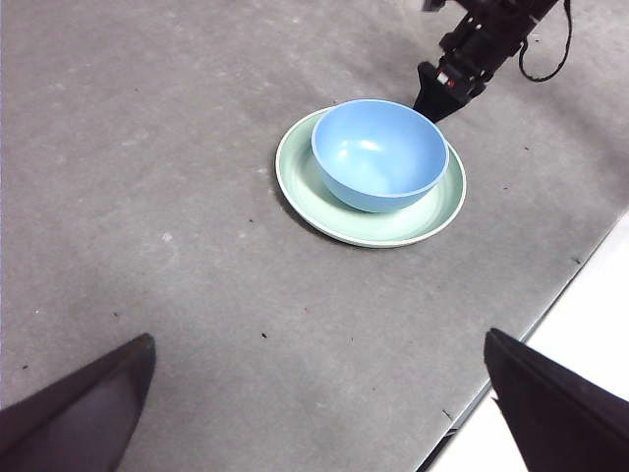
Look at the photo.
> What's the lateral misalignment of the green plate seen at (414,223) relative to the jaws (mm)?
right: 94
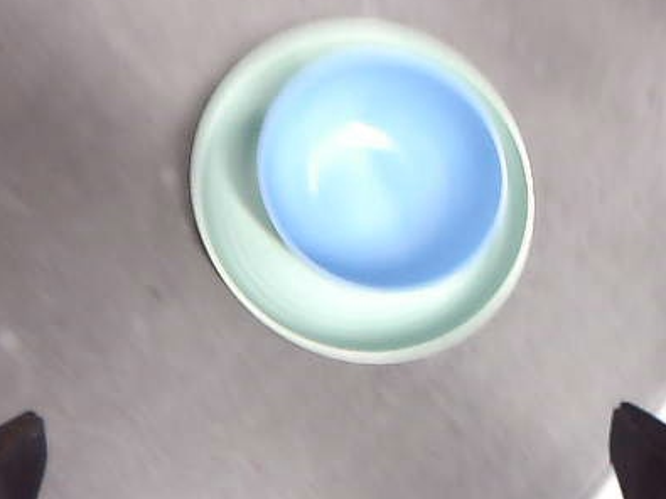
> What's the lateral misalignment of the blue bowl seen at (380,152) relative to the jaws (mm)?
right: 29
